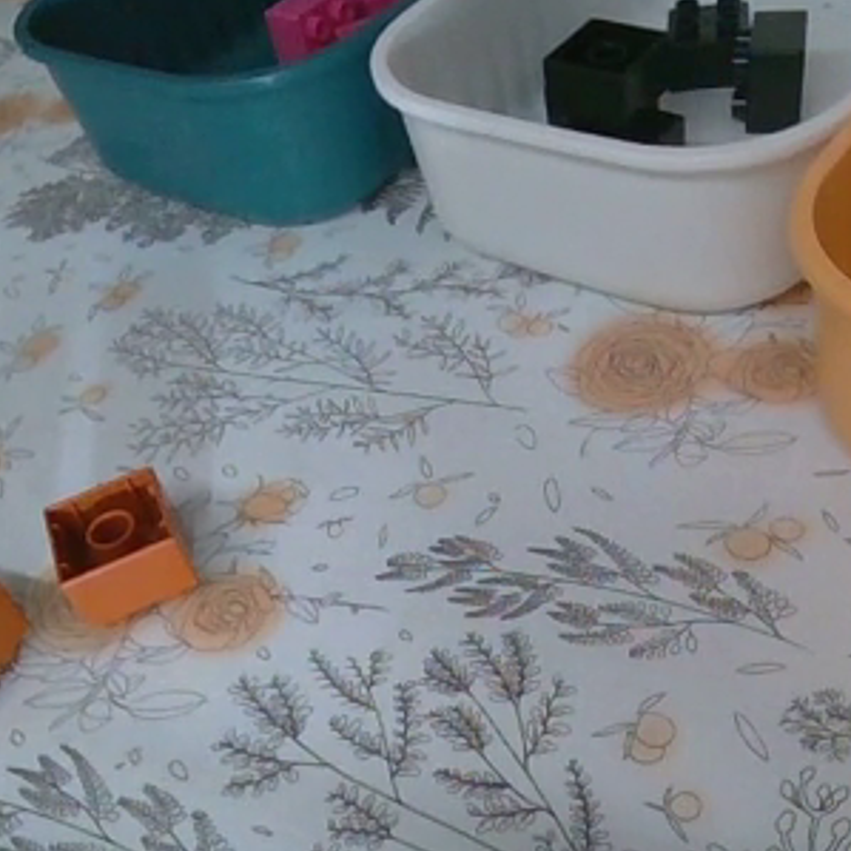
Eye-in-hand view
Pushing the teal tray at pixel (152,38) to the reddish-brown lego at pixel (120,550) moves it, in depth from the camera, closer
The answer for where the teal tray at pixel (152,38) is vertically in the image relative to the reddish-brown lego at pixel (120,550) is up.
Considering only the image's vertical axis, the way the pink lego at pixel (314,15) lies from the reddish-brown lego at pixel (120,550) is up.
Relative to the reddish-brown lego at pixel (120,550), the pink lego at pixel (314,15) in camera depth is farther.
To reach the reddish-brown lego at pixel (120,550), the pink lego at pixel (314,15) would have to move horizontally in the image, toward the left.
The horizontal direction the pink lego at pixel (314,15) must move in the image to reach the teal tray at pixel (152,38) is left.
